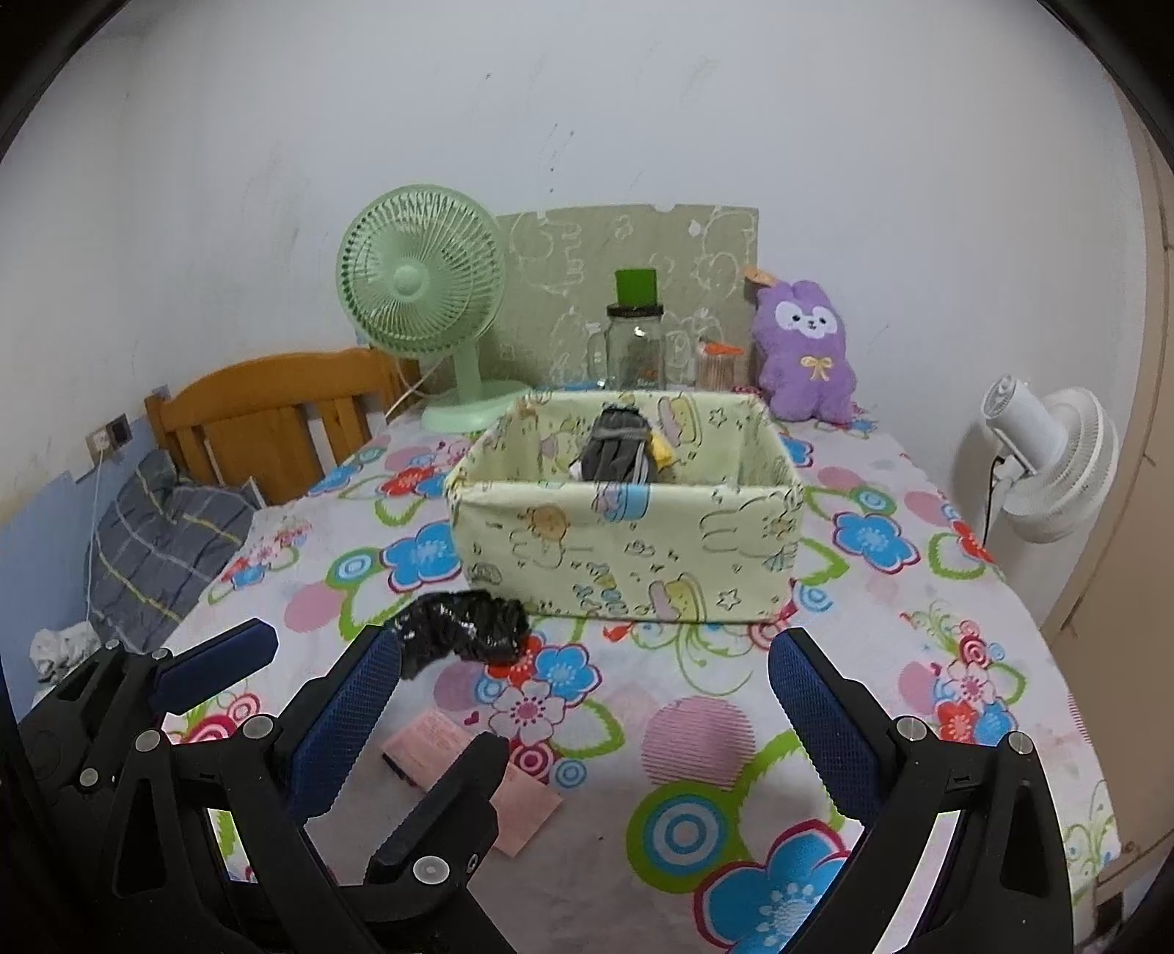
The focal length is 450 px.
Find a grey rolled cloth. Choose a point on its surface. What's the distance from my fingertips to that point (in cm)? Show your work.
Where the fingertips would meet: pixel (587, 627), depth ≈ 12.9 cm
Grey rolled cloth: pixel (616, 448), depth ≈ 30.0 cm
Ahead = object depth − fingertip depth = 30.0 − 12.9 = 17.1 cm
Right of the fingertips ≈ 2.1 cm
Down from the fingertips ≈ -7.3 cm
Distance = √(ahead² + right² + down²) = √(17.1² + 2.1² + (-7.3)²) = 18.7 cm
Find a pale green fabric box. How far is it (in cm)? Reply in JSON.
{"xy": [624, 543], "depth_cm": 23.7}
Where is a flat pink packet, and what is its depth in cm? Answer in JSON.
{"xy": [434, 748], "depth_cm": 19.5}
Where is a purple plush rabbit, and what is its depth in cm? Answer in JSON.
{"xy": [803, 352], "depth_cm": 50.3}
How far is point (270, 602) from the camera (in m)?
0.303
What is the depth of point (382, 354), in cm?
67.2
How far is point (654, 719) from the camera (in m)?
0.213
